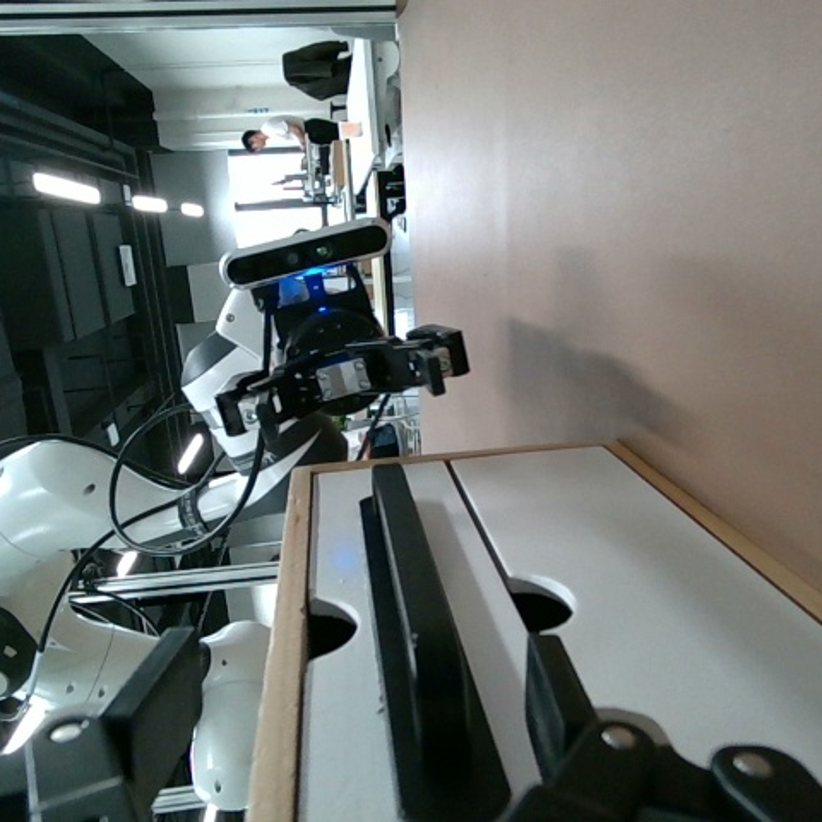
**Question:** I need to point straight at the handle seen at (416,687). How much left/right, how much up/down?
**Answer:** Go 12 millimetres right and 8 millimetres down.

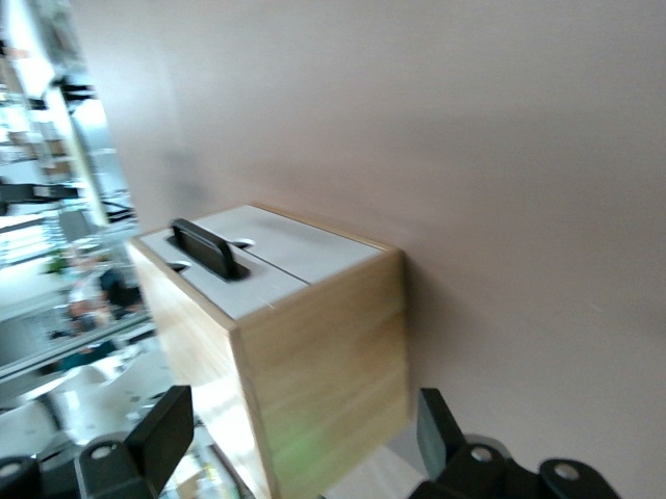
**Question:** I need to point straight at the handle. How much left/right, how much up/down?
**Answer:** Go 119 millimetres left and 33 millimetres up.

